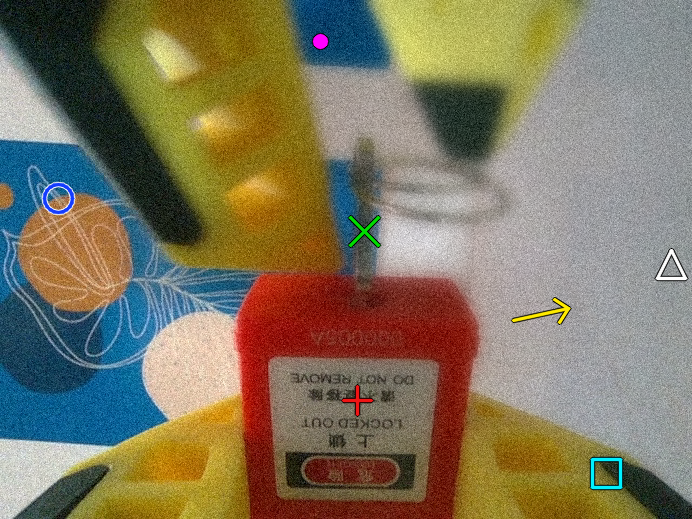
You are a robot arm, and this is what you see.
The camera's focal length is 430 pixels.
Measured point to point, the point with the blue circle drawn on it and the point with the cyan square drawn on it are 25 in apart.
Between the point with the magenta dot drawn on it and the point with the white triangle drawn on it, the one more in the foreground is the point with the white triangle drawn on it.
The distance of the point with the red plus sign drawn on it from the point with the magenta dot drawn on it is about 23 in.
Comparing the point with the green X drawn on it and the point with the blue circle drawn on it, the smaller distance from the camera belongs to the point with the green X drawn on it.
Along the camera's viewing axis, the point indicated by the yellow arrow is 12 in out.
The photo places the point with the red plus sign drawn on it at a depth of 3 in.
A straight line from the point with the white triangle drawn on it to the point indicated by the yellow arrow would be 4 in long.
